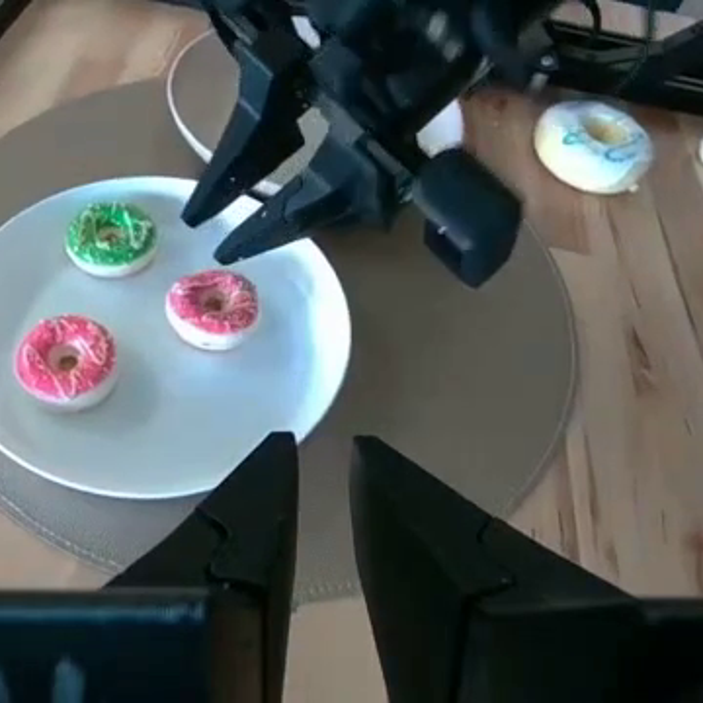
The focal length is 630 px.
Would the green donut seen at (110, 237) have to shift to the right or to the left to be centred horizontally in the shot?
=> Right.
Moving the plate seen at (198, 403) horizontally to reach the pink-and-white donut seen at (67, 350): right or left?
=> Left.
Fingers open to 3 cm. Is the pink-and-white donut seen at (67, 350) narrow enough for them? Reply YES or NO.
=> NO.
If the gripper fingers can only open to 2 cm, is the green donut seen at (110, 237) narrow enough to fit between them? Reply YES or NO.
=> NO.
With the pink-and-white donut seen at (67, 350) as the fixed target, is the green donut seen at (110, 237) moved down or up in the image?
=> Down.
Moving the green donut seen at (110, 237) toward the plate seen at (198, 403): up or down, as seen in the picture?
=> Down.
